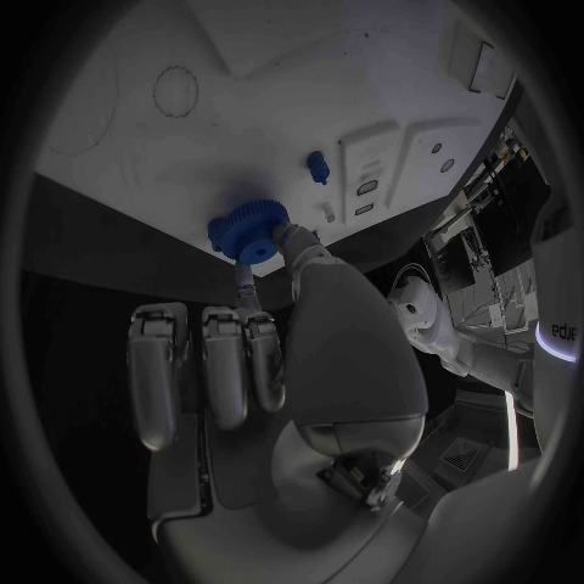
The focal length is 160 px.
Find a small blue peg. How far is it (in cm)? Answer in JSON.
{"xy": [318, 166], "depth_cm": 10.6}
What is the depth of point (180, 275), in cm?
19.9
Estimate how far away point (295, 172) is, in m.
0.12
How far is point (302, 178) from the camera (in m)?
0.13
